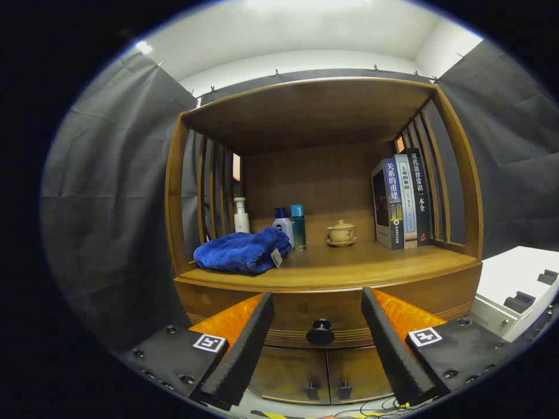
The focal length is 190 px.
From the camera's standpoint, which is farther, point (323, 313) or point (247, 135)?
point (247, 135)

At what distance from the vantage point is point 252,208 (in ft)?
2.348

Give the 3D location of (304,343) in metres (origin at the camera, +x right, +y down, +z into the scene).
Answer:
(0.028, 0.257, 0.242)

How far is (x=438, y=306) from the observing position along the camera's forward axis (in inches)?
7.43

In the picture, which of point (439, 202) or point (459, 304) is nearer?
point (459, 304)

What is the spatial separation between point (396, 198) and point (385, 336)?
1.370 ft

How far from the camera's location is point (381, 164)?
440 millimetres

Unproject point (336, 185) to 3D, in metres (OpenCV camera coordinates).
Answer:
(0.194, -0.095, 0.635)

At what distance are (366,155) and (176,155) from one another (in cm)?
60.0

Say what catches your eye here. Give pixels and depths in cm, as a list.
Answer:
- blue cloth (243, 252): 34.2 cm
- desk (346, 265): 34.0 cm

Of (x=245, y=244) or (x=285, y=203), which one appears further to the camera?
(x=285, y=203)

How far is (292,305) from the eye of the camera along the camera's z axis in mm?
255

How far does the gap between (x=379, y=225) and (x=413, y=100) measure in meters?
0.419

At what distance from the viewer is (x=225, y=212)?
569 mm

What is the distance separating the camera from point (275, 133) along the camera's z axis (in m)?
0.535

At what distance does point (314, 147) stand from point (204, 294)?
62.9 cm

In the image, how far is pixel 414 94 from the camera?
0.259m

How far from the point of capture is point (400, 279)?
0.727ft
